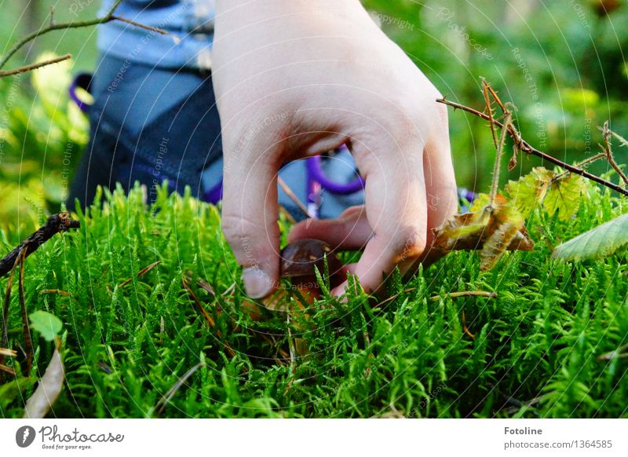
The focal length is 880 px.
Which one is farther, camera-wise: the twig near (x=25, y=313) or the mushroom near (x=305, y=270)? mushroom
checking depth order, the spot at pixel (x=163, y=147) or the spot at pixel (x=234, y=100) nearer the camera? spot at pixel (x=234, y=100)
Please tell me the depth of the spot at pixel (x=525, y=279) as seen from the camera. Answer in millimetres. Roughly is fine. Digits only. 392
